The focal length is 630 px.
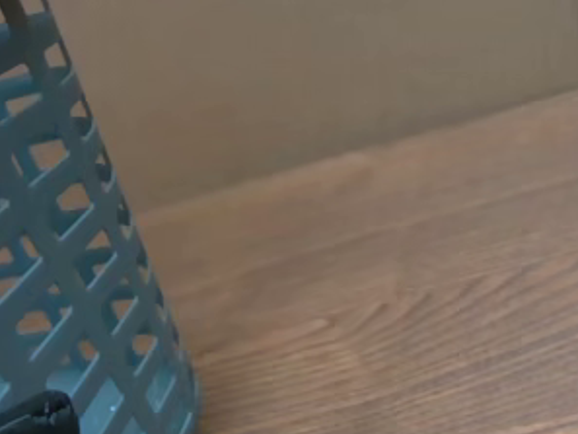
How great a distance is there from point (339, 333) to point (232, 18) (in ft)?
1.115

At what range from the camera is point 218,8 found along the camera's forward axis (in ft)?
1.969

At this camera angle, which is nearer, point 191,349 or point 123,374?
point 123,374

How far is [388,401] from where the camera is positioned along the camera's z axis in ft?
1.092

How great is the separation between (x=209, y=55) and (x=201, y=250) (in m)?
0.192

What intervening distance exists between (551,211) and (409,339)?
0.146m

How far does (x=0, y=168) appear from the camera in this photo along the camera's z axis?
216 mm

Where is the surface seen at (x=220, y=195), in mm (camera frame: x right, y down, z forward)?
(-65, -21, 649)

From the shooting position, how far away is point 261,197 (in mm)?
615

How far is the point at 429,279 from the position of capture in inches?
16.07

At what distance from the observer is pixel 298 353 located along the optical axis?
1.303 ft

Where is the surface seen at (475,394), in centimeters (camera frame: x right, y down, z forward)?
(9.5, 9.0, 31.2)

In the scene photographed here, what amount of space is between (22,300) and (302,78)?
44.3cm

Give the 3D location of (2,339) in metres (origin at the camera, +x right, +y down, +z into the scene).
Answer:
(-0.086, 0.037, 0.211)

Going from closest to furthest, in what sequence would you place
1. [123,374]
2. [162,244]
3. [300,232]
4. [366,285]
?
[123,374]
[366,285]
[300,232]
[162,244]

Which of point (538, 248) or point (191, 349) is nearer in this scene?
point (538, 248)

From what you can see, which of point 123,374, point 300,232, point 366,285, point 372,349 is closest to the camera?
point 123,374

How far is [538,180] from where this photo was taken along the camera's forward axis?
1.514ft

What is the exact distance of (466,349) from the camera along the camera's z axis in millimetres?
342

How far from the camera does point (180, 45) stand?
62.3cm

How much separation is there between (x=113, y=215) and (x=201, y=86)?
39.4 centimetres

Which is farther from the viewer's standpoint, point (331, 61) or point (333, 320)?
point (331, 61)

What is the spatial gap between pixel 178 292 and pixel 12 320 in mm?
301
